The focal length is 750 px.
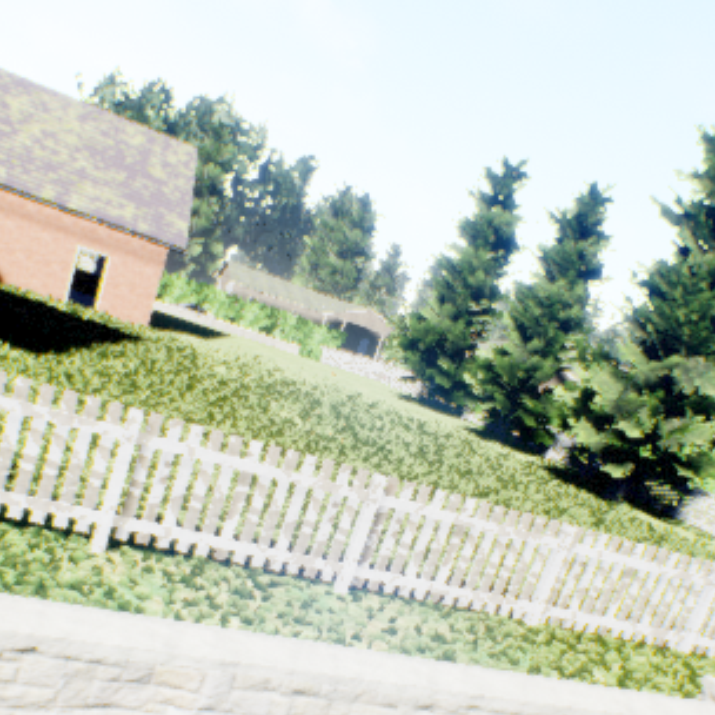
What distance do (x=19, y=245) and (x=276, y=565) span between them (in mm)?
25566

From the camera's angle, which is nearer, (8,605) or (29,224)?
(8,605)

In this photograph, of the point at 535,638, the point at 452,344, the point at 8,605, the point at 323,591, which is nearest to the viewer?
the point at 8,605

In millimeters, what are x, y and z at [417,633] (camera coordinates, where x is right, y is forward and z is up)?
(584, 7032, -2726)

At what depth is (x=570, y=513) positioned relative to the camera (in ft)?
58.1

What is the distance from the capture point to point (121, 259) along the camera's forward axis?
3045 cm

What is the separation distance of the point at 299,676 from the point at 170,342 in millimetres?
24529

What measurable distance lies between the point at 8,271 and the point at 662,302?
23.2 metres

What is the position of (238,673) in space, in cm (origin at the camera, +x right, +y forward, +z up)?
(-62, 365, -163)

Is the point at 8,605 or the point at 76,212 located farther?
the point at 76,212

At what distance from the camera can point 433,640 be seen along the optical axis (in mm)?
6957

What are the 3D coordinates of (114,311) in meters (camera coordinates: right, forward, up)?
(-9.66, 30.57, 1.58)

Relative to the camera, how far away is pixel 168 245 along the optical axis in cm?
3051

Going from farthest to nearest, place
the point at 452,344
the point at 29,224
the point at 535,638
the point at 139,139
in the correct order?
the point at 452,344
the point at 139,139
the point at 29,224
the point at 535,638

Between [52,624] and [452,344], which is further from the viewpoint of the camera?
[452,344]

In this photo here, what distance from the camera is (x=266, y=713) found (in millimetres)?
3761

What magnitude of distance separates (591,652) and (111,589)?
5358mm

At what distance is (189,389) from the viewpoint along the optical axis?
17.9 m

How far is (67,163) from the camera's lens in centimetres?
3098

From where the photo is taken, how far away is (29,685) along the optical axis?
10.9 ft

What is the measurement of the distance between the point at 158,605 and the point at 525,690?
10.2ft

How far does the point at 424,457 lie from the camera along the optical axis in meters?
18.9

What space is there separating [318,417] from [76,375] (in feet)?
23.8
